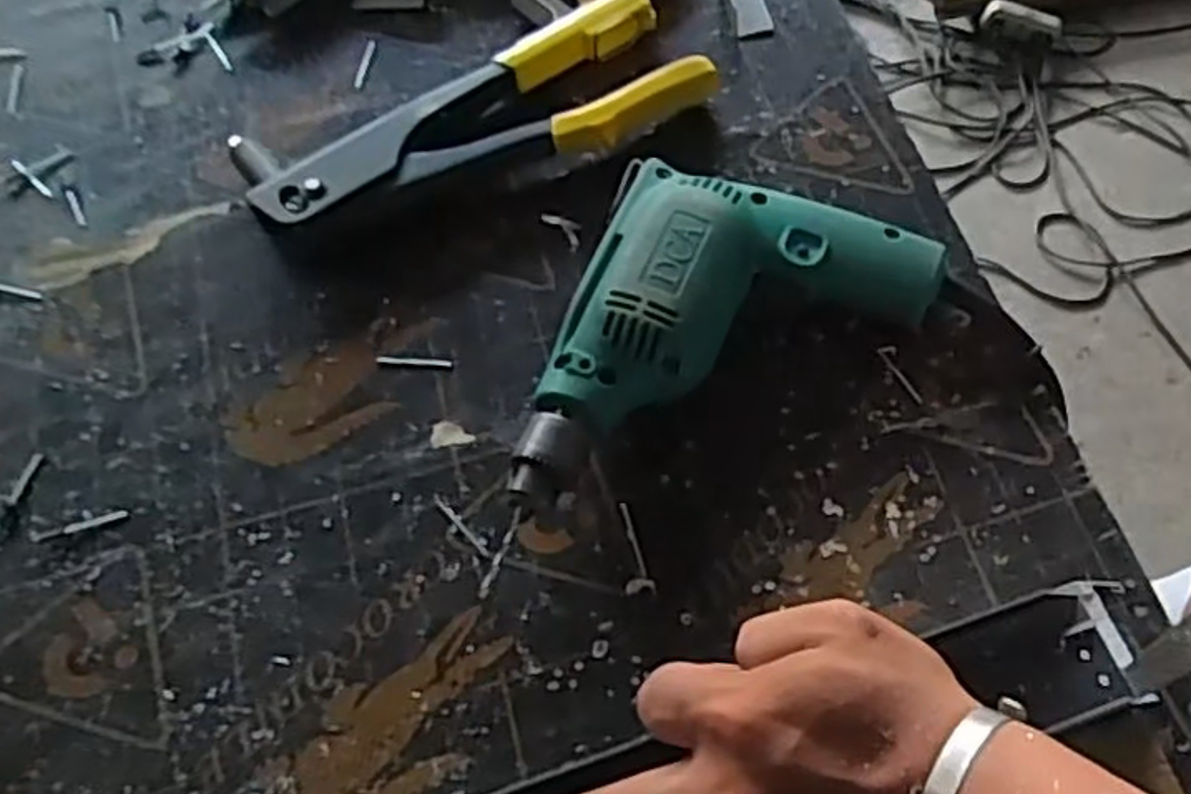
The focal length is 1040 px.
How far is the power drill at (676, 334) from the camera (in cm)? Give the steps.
Edges: (511, 458), (944, 246)
True size ≈ 21.8 cm
Apparent size = √((944 - 511)² + (458 - 246)²) = 482 px
Depth = focal length · true size / apparent size = 1040 · 21.8 / 482 = 47.0 cm
